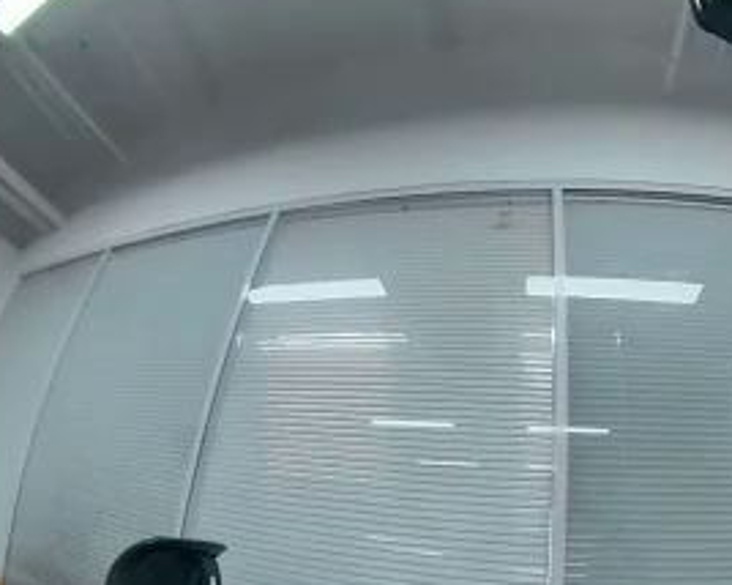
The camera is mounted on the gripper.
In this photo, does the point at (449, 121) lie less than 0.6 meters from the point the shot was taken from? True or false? false
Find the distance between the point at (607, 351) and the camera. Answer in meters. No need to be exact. 0.88 meters
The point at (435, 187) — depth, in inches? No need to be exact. 54 inches
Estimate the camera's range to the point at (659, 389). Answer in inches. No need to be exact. 31 inches
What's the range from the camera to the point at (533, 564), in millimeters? 679 millimeters
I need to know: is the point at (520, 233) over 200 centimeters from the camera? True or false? false
